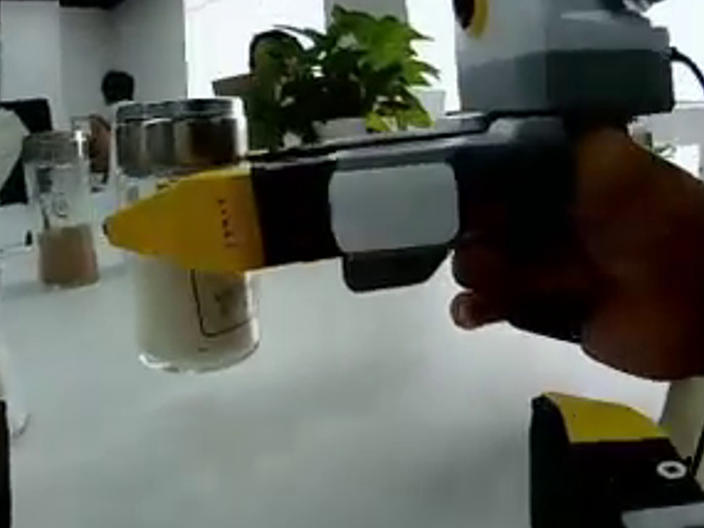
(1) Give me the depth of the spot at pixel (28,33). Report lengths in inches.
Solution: ~157.9 inches
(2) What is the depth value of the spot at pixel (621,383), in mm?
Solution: ~195 millimetres
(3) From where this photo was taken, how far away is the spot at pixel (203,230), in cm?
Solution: ~13.1 centimetres
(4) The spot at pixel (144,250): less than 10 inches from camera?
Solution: yes
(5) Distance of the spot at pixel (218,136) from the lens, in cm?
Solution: ~15.0 centimetres
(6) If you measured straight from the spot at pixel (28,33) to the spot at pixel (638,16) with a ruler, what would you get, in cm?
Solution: ~549.7 centimetres
